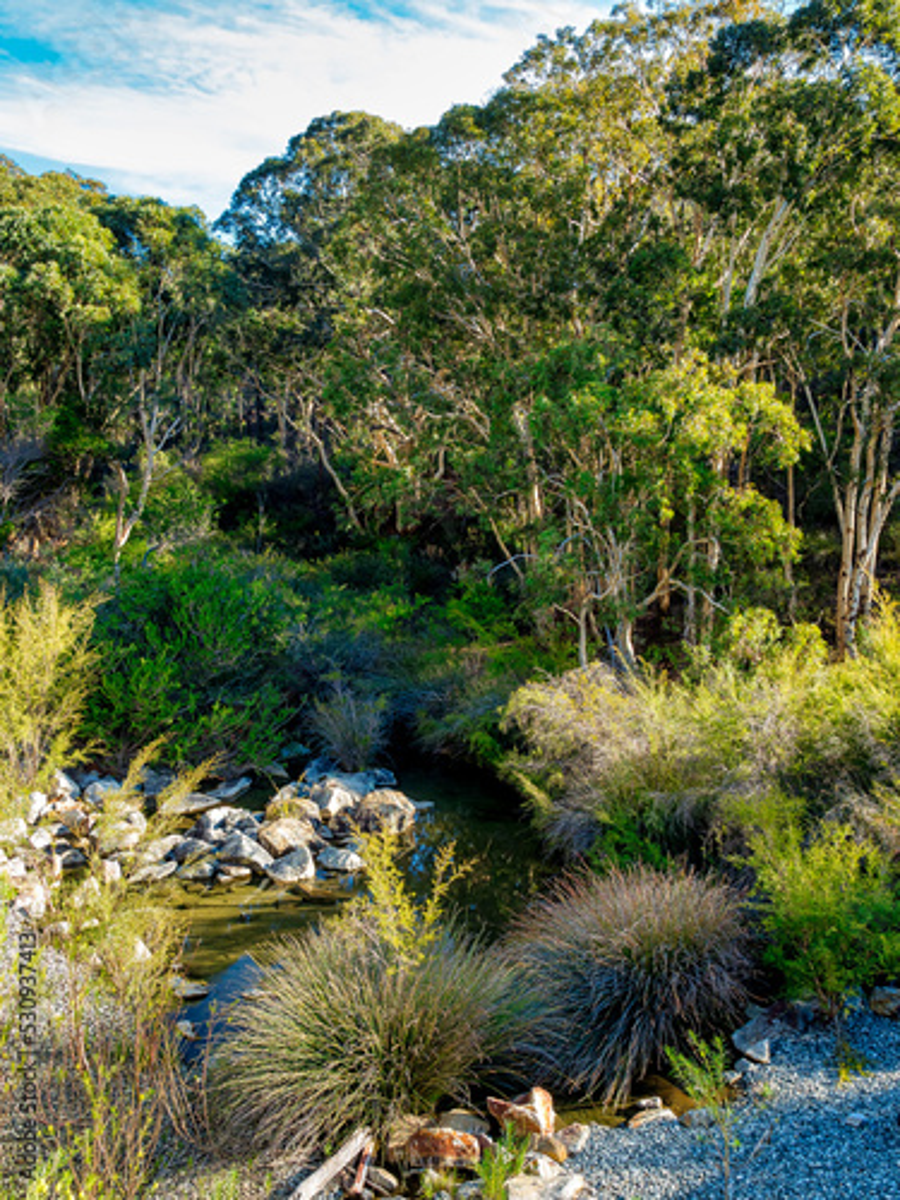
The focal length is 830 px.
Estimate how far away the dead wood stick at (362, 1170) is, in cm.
392.5
